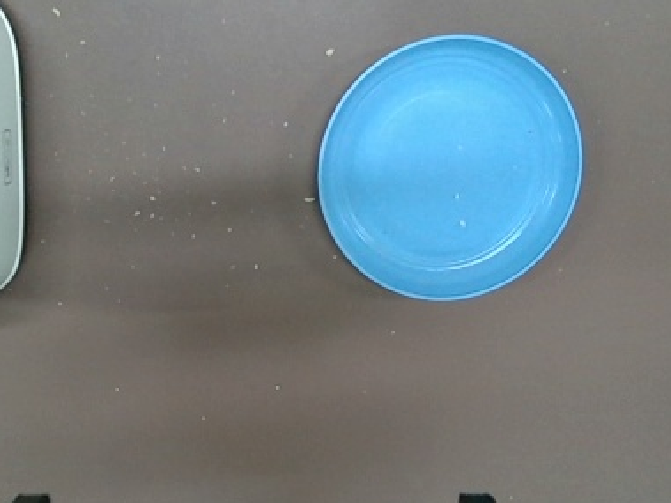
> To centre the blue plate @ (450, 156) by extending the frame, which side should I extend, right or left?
Right
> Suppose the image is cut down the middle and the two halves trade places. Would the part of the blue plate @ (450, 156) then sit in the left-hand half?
Yes
